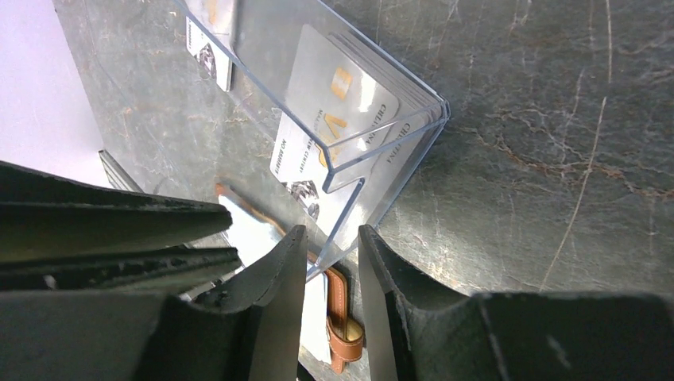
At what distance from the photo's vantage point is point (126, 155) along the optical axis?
1.812 ft

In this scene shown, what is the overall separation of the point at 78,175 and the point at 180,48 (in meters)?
0.623

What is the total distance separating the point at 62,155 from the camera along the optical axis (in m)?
0.681

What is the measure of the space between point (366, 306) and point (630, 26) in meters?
0.102

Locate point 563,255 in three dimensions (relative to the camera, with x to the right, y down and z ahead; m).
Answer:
(0.077, 0.022, 0.115)

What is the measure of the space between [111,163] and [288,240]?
0.715m

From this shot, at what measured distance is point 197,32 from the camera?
227 mm

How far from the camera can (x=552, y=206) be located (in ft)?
0.366

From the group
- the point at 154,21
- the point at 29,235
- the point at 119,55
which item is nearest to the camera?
the point at 29,235

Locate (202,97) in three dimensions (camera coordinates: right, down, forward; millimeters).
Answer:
(-105, -75, 269)

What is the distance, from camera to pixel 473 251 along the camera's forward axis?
0.140 m

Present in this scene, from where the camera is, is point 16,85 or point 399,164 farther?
point 16,85

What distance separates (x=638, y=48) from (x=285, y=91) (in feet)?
0.490

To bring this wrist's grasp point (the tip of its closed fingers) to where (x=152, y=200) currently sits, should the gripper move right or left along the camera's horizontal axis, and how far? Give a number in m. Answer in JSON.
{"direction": "left", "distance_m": 0.053}

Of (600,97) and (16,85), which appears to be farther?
(16,85)

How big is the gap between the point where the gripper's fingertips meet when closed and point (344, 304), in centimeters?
8.7

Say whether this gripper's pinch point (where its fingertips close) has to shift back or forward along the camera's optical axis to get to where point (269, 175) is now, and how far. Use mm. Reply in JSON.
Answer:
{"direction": "forward", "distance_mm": 88}

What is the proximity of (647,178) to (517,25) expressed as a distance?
0.055m

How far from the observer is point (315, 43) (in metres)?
0.161

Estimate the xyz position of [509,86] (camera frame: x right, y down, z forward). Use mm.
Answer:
(55, -33, 108)

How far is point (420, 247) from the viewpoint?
0.526 feet

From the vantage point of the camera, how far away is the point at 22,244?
0.088 m

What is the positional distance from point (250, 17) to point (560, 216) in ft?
0.582

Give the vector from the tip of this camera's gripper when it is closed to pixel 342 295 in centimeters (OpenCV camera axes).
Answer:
(0.6, 4.7, 6.3)

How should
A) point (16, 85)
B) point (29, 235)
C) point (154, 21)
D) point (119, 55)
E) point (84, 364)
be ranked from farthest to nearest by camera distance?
point (16, 85)
point (119, 55)
point (154, 21)
point (29, 235)
point (84, 364)

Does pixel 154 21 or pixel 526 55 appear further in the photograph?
pixel 154 21

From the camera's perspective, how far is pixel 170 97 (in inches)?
12.58
